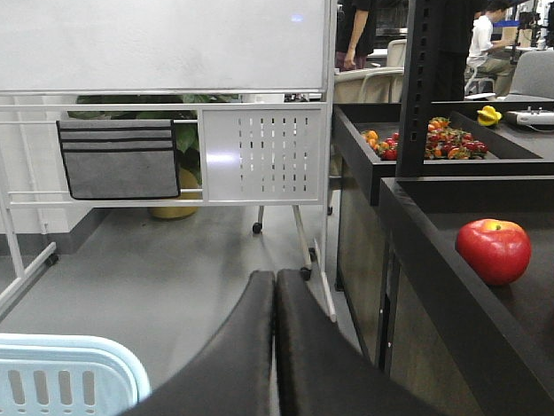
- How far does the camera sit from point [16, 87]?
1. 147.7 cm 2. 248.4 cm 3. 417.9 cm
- 1
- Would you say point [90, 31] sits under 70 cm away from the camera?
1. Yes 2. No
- 2
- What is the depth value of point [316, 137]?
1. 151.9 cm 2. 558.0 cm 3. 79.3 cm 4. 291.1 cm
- 1
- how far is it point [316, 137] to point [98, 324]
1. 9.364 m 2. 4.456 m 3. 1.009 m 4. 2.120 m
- 3
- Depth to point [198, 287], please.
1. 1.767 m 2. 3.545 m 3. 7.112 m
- 1
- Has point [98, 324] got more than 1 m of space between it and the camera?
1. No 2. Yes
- 2
